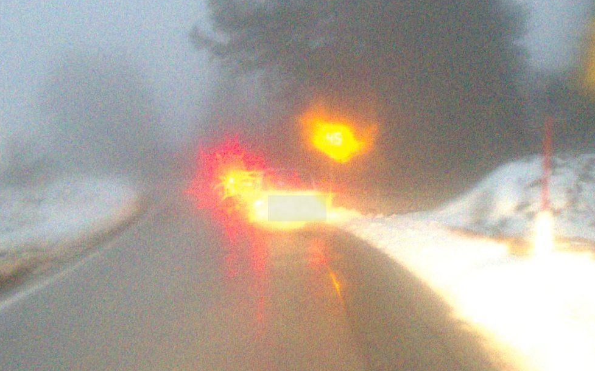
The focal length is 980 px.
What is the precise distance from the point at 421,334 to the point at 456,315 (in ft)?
4.06

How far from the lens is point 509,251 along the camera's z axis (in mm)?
12797

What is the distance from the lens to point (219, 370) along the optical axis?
7436 millimetres

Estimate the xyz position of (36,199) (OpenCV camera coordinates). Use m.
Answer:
(-8.54, 0.44, 32.72)

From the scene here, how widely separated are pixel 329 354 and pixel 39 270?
7.68 meters

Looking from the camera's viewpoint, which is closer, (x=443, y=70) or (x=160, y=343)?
(x=160, y=343)

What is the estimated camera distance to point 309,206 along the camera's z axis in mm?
21208

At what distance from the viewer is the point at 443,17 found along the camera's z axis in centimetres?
2710

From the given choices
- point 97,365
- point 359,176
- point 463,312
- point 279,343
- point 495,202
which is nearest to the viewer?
point 97,365

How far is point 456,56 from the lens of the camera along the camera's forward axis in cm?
2674

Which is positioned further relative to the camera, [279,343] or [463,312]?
[463,312]

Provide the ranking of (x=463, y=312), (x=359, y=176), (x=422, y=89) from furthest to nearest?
1. (x=359, y=176)
2. (x=422, y=89)
3. (x=463, y=312)

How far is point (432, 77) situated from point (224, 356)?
1998 cm

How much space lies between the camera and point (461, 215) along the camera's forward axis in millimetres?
19688

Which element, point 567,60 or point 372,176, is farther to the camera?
point 372,176

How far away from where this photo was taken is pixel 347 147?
31.6 m

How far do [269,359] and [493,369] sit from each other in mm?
1756

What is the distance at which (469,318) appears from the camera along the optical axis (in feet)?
32.7

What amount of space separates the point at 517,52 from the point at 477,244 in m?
6.48

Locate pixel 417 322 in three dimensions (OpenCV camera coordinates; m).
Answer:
(1.17, 1.27, 9.53)

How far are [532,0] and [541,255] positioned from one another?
12.1ft

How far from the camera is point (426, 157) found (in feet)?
87.4

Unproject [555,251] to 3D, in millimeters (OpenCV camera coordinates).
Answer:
(2831, 695, 10684)
